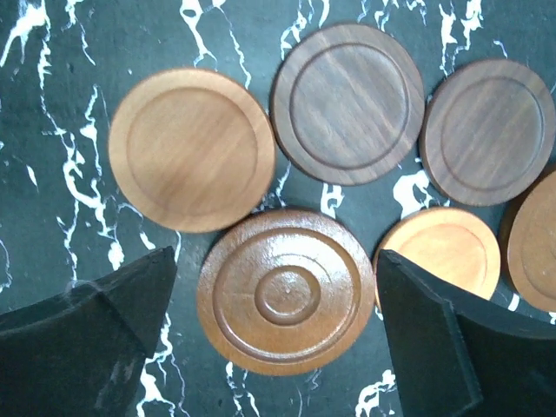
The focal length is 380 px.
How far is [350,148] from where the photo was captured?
218 millimetres

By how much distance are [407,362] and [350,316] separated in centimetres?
12.8

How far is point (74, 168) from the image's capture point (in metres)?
0.209

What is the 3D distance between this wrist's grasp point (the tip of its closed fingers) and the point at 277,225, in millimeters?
70

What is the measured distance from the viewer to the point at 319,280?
23.1cm

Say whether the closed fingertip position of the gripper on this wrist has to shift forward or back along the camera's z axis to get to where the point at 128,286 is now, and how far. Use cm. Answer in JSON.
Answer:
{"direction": "back", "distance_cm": 4.0}

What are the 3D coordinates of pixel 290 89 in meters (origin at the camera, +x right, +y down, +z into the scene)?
(0.007, -0.066, 0.208)

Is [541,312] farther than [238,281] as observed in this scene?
Yes

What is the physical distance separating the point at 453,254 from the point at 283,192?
0.119 metres

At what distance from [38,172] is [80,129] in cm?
3.3

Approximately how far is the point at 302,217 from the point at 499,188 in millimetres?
128

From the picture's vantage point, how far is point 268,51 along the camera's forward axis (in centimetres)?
20.7

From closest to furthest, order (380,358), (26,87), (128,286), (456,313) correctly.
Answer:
(456,313), (128,286), (26,87), (380,358)

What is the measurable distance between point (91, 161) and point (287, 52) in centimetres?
12.3

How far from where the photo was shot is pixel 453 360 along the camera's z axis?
8.0 centimetres

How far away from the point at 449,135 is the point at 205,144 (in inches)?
5.70

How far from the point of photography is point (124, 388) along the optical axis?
107 millimetres

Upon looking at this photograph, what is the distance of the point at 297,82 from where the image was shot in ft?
0.684

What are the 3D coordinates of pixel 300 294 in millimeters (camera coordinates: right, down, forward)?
(14, 54, 234)

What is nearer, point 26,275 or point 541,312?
point 26,275

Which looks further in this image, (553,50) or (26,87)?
(553,50)

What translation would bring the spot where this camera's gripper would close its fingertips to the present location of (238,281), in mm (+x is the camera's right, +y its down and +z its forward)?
(-21, 24, 76)

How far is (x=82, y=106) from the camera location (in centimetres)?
20.3

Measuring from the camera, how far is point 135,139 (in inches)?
8.03

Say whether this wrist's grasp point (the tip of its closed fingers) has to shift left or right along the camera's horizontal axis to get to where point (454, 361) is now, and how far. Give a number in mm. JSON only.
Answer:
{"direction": "right", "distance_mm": 40}

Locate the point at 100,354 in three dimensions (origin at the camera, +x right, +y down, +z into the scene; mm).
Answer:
(-44, 36, 94)

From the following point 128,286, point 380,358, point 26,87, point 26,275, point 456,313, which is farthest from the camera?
point 380,358
